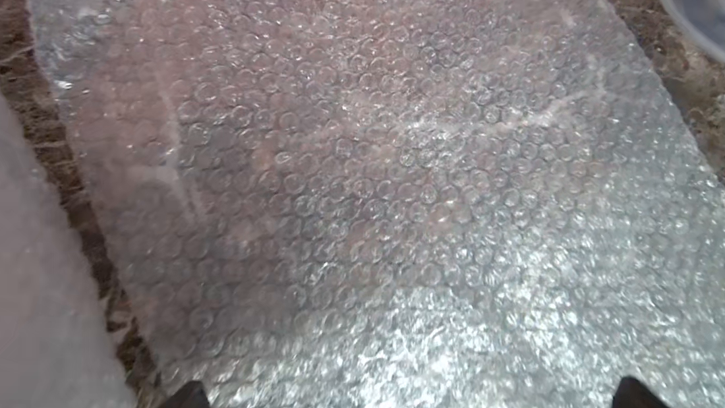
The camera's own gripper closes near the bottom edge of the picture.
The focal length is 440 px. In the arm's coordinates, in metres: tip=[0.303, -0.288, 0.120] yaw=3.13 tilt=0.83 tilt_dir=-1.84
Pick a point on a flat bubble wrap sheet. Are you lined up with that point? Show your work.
Flat bubble wrap sheet: at (401, 179)
Spot straight below the gripper: (341, 355)
Error right in the picture ≈ 0.026 m
Error up in the picture ≈ 0.076 m
Picture right, in the arm's axes = (cos(yaw), sin(yaw)) = (cos(3.13), sin(3.13)) = (-1.000, 0.012)
Picture up, in the arm's axes = (-sin(yaw), cos(yaw)) = (-0.012, -1.000)
Move = error right · picture right + error up · picture up = 0.026 · (-1.000, 0.012) + 0.076 · (-0.012, -1.000) = (-0.027, -0.076) m
Goal = tip + move = (0.303, -0.288) + (-0.027, -0.076) = (0.276, -0.364) m
Distance to move = √((-0.027)² + (-0.076)²) = 0.081 m
Lined up (within 0.02 m)? 0.081 ≥ 0.02, so no
